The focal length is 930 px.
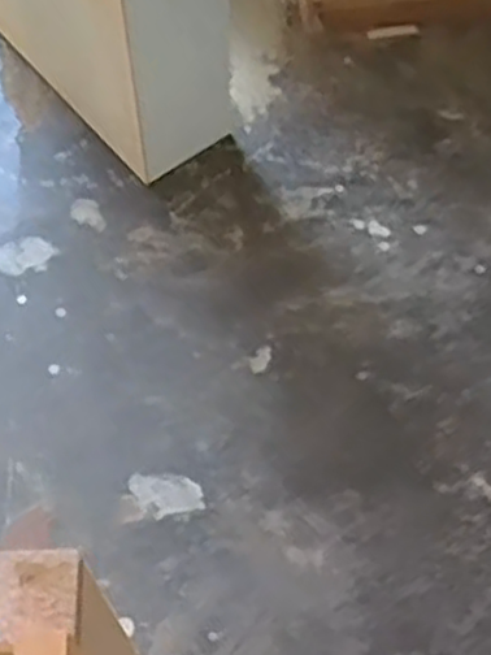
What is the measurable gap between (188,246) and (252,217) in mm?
103

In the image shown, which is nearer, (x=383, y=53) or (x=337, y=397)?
(x=337, y=397)

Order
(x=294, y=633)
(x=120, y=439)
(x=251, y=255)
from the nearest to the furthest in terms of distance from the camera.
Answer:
(x=294, y=633)
(x=120, y=439)
(x=251, y=255)

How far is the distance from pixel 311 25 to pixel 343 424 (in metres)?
0.706

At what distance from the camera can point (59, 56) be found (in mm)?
1376

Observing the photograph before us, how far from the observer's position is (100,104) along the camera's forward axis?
1348 mm

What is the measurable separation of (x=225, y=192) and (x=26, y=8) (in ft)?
1.345

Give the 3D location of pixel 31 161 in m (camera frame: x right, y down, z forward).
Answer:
(-0.329, -0.255, 1.410)

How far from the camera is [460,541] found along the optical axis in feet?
3.678

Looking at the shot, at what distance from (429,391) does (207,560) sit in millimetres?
355

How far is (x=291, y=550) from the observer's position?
3.660ft

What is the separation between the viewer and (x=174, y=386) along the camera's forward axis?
3.982 feet

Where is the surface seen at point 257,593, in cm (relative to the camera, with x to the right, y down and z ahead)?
(1.3, 30.8, 109.0)

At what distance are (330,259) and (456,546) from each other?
1.398 ft

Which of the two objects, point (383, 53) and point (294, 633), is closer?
point (294, 633)

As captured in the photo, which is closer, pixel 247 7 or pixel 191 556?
pixel 191 556

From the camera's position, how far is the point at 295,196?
1.369 meters

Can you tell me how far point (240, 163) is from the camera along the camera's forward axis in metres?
1.397

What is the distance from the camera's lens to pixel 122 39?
3.808ft

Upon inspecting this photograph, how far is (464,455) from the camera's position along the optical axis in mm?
1163

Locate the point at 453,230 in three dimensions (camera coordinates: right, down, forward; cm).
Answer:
(28.9, -13.5, 132.8)

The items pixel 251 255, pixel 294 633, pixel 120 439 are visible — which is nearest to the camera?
pixel 294 633
